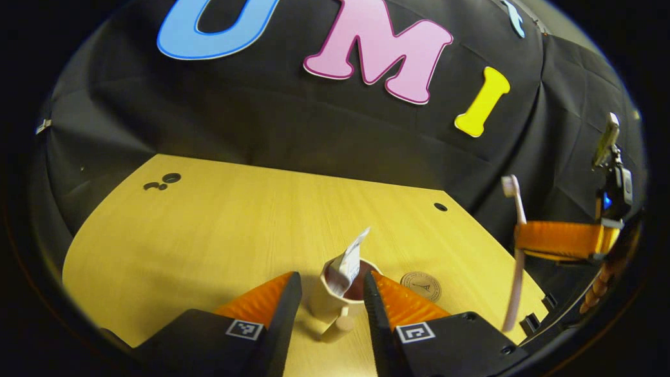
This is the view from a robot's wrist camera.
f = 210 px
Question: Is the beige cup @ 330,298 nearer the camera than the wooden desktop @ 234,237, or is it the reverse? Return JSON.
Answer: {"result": "beige cup"}

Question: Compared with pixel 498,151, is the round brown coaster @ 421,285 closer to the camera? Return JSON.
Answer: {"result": true}

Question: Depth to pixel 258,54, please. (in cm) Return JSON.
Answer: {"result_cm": 33.5}

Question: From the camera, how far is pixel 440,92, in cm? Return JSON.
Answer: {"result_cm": 47.0}

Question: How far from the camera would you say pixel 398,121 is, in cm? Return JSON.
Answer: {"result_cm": 52.2}

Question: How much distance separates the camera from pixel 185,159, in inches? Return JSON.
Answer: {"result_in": 19.1}

